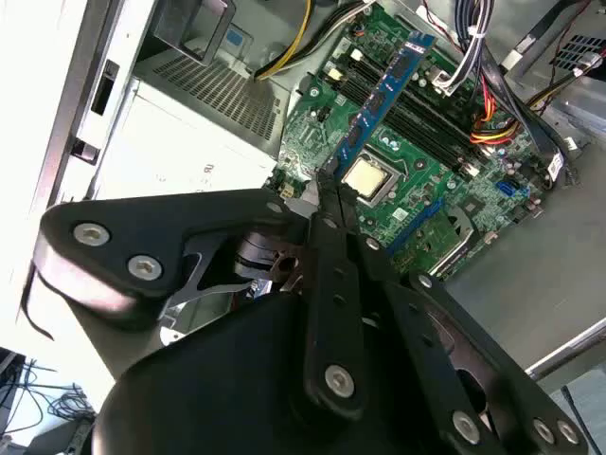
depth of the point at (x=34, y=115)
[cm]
Looks like 16.9 cm.

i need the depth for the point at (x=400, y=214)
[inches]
14.8 in or so.

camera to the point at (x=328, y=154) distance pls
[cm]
Roughly 34.4 cm from the viewpoint.

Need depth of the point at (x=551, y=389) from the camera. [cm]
Approximately 26.4 cm.

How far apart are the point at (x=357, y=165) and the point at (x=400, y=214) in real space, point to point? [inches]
Estimated: 2.9 in.

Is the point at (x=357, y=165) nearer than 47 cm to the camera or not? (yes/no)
Yes.

